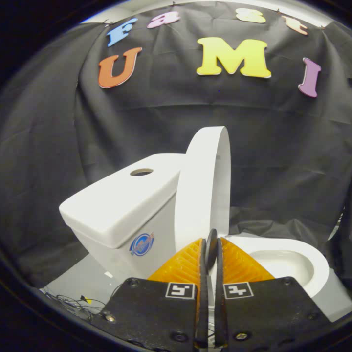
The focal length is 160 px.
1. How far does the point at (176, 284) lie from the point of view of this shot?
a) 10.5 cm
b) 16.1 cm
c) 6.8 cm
c)
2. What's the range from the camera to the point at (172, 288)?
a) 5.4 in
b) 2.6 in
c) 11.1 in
b)
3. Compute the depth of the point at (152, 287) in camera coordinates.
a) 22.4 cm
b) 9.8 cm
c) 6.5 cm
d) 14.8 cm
c)
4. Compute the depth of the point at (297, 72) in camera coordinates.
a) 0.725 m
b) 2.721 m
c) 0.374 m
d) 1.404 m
c)
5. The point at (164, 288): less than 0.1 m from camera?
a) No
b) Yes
b)
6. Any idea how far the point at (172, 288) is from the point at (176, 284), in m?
0.004 m
